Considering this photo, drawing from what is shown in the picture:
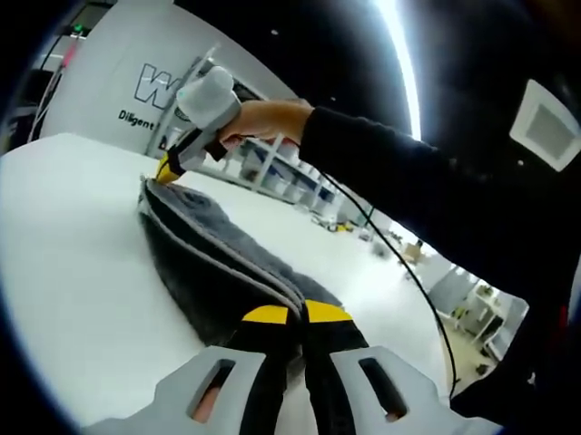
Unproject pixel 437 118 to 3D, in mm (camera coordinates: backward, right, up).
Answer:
(-2068, 2226, 1531)

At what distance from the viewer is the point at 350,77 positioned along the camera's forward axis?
87.52 inches

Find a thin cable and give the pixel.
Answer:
(408,268)

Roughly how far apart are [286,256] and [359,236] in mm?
1294

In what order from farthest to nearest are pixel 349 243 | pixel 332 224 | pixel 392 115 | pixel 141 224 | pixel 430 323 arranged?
pixel 392 115
pixel 332 224
pixel 349 243
pixel 430 323
pixel 141 224

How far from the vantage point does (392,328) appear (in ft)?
0.83

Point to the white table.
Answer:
(73,272)

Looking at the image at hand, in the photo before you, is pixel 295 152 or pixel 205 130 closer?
pixel 205 130

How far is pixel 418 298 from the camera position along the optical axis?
1.604 ft

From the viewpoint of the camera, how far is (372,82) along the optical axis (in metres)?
2.11

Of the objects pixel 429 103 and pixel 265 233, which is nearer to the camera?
pixel 265 233

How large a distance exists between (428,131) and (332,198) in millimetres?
2869

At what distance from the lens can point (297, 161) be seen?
10.352 feet

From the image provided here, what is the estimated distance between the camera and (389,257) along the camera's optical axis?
1.11 meters

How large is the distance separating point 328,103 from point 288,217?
3256mm

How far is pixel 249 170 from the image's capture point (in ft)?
10.54

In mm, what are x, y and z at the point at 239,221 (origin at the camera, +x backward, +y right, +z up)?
(-474, -138, -12)

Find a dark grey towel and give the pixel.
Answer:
[210, 263]

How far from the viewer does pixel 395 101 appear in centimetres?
230.9

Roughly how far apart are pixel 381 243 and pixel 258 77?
303.4cm
